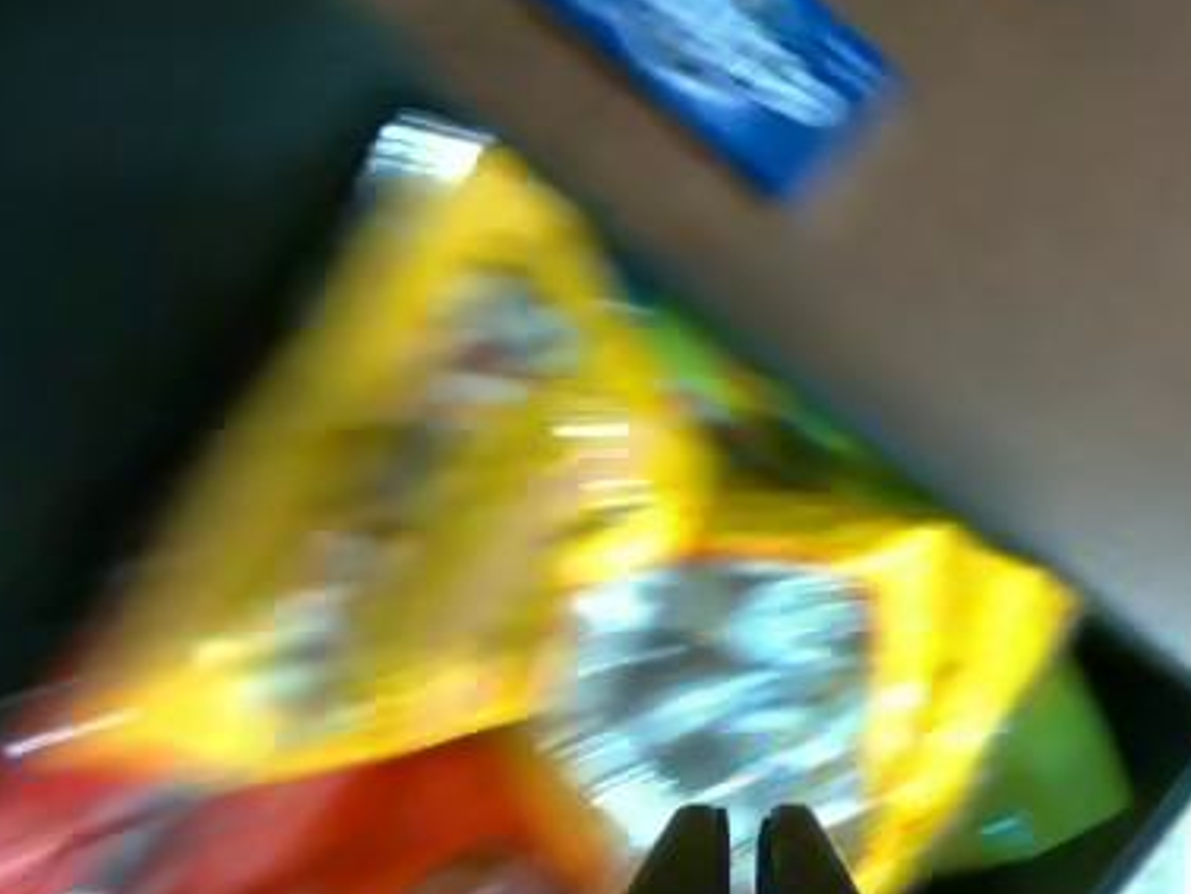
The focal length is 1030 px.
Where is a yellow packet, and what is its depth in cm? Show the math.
Position in the image: (453, 472)
Endpoints: (258, 778), (602, 267)
Size in the image = √((602 - 258)² + (778 - 267)²) = 616 px
Physical size ≈ 10.9 cm
Distance = focal length × physical size / size in the image = 1030 × 10.9 / 616 = 18.2 cm
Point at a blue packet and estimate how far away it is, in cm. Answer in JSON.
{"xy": [718, 33], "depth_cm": 21.5}
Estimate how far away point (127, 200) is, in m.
0.15
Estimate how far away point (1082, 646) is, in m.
0.18
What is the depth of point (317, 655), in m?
0.18
